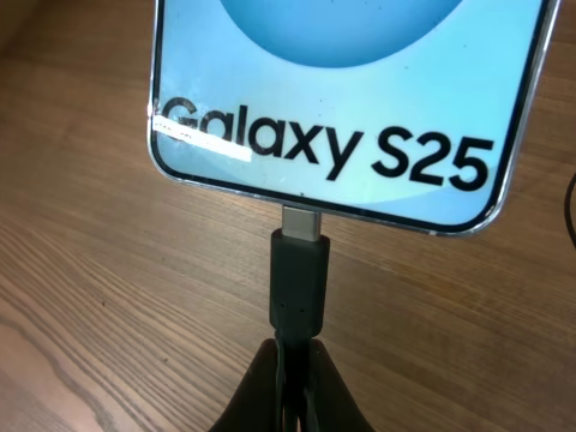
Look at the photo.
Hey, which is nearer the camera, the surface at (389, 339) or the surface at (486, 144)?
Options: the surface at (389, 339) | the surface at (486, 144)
the surface at (486, 144)

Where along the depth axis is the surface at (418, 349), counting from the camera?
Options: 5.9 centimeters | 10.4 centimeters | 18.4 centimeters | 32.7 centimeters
32.7 centimeters

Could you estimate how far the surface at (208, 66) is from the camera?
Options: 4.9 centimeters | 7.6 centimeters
7.6 centimeters

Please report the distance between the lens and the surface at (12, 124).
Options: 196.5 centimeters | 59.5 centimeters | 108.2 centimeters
59.5 centimeters

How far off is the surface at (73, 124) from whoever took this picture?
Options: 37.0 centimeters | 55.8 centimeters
55.8 centimeters

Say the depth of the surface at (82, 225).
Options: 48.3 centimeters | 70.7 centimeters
48.3 centimeters

